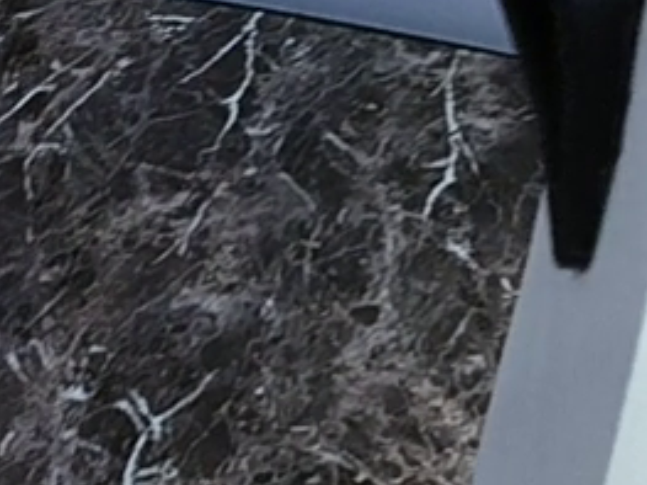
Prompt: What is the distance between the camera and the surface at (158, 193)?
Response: Along the camera's viewing axis, the surface at (158, 193) is 54.9 centimeters out.

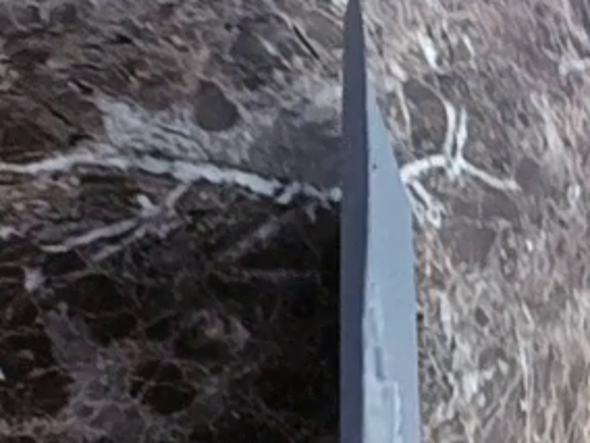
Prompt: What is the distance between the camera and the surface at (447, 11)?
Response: Along the camera's viewing axis, the surface at (447, 11) is 30.2 centimeters out.

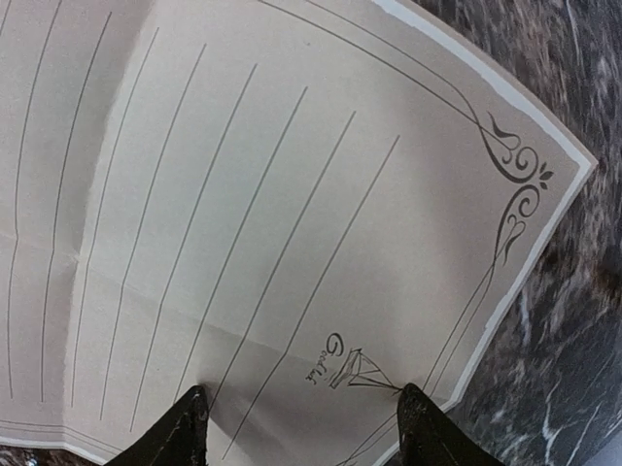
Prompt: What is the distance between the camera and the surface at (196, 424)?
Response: Along the camera's viewing axis, the surface at (196, 424) is 8.1 centimeters out.

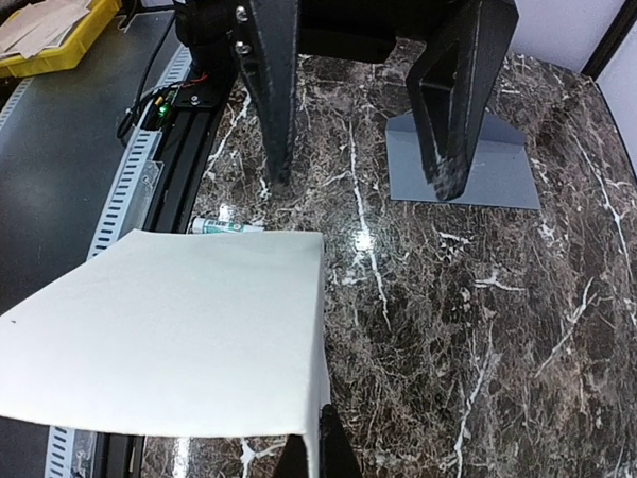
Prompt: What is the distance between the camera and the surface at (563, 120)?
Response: Along the camera's viewing axis, the surface at (563, 120) is 51.2 centimeters out.

